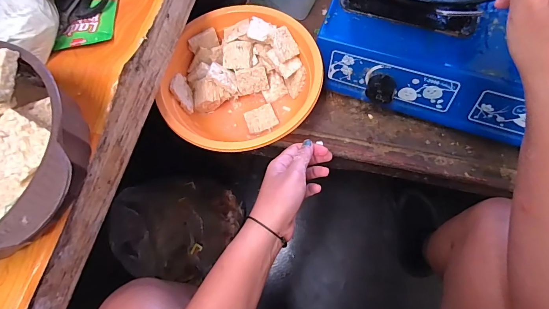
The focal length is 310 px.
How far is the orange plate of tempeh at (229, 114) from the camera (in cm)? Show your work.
Edges: (161, 79), (323, 79)
Actual size ~ 28.5 cm
Size in pixels = 323 - 161 = 162 px
Depth = focal length * actual size / size in pixels = 310 * 28.5 / 162 = 54.5 cm
